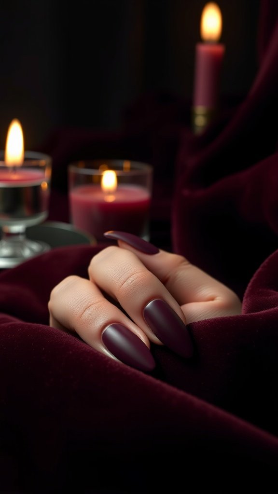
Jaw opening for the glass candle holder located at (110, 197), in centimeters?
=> My estimate is 6.5 cm.
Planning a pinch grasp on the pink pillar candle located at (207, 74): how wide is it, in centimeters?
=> Roughly 2.2 cm.
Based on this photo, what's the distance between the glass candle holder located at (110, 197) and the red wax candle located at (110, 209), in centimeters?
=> 1.2 cm or so.
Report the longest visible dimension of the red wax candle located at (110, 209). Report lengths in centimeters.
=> Estimated 5.9 cm.
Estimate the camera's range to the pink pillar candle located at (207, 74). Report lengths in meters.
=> It's about 0.751 m away.
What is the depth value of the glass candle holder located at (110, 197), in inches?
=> It's 26.0 in away.
